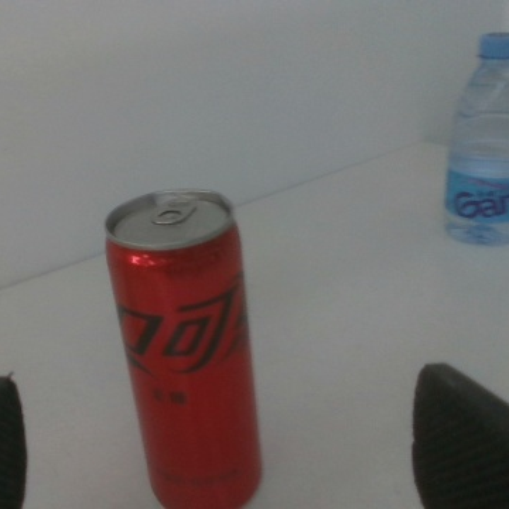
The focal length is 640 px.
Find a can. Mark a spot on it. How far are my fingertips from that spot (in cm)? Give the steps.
Where the fingertips would meet: at (223, 411), depth ≈ 11.9 cm
Can: at (180, 347), depth ≈ 25.1 cm
Ahead = object depth − fingertip depth = 25.1 − 11.9 = 13.2 cm
Right of the fingertips ≈ -1.3 cm
Down from the fingertips ≈ 0.6 cm
Straight-line distance = √(ahead² + right² + down²) = √(13.2² + (-1.3)² + 0.6²) = 13.3 cm
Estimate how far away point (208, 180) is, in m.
0.636
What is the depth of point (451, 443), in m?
0.102
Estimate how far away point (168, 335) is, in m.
0.249
